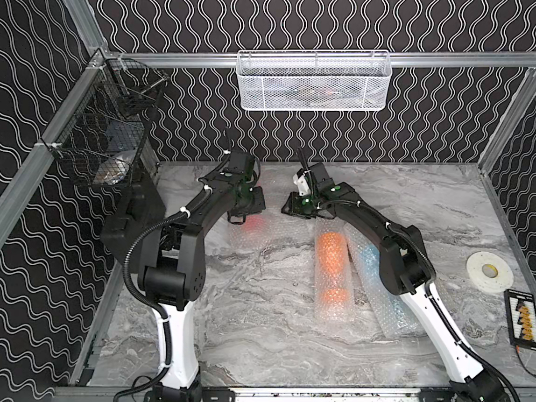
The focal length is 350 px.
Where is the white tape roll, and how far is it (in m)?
(493, 274), 0.963 m
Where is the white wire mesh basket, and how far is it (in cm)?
(313, 75), 60.5 cm
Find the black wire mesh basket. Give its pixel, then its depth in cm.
(100, 135), 94.6 cm
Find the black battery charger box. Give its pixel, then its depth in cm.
(523, 317), 86.9 cm
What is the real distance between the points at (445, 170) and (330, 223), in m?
0.524
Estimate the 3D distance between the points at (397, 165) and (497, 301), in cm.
53.7
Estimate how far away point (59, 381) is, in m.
0.799
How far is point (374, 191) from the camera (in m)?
1.159
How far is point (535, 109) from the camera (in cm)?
101.1
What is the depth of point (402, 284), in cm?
71.2
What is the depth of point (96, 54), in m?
0.907
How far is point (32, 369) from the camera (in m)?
0.715
